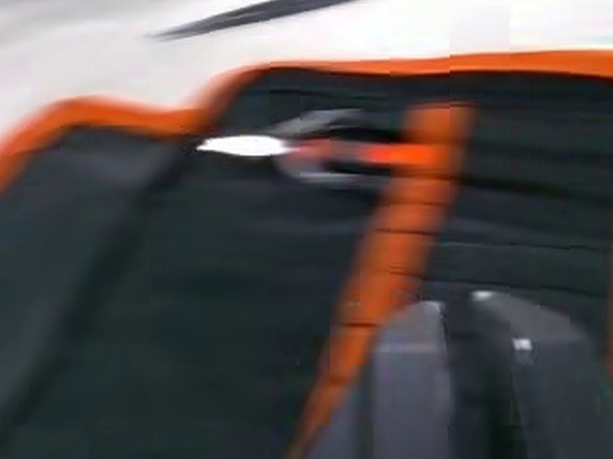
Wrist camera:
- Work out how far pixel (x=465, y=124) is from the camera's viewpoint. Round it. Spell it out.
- Twenty-two centimetres
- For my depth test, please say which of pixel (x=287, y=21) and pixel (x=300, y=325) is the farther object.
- Pixel (x=287, y=21)
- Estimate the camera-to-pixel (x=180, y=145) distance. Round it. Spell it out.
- Twenty-four centimetres
